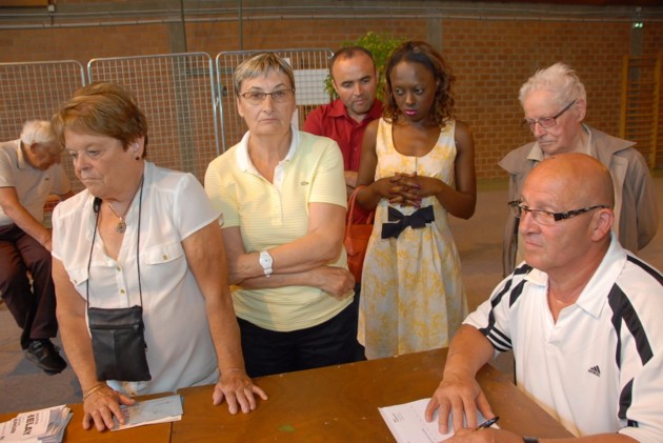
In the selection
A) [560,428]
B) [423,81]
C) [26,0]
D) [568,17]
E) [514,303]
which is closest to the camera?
[560,428]

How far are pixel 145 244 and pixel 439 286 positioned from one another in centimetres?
129

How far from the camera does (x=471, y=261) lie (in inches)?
214

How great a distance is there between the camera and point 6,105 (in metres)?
6.98

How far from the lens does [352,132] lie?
307 centimetres

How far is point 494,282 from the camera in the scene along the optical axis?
4.78 metres

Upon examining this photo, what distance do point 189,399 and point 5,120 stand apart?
285 inches

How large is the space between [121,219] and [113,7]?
7.03 meters

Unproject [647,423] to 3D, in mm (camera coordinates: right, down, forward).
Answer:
(663, 424, 1120)

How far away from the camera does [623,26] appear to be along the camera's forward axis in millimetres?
9438

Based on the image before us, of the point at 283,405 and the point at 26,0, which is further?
the point at 26,0

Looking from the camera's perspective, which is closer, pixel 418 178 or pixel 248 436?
pixel 248 436

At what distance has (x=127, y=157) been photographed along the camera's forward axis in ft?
5.11

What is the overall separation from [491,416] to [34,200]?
11.6 feet

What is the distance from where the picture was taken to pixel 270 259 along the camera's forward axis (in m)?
1.76

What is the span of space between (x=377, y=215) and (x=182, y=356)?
1.13 metres

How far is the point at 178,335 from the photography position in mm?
1634

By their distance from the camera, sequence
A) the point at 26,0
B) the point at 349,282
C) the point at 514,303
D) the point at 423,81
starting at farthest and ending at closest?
1. the point at 26,0
2. the point at 423,81
3. the point at 349,282
4. the point at 514,303

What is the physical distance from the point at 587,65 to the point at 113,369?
32.4ft

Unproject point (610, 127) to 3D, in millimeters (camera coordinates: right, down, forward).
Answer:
(5105, -1711, 9758)

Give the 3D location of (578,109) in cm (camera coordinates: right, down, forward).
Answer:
(99, -45, 214)

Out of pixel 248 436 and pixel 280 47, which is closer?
pixel 248 436

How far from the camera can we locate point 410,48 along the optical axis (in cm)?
228
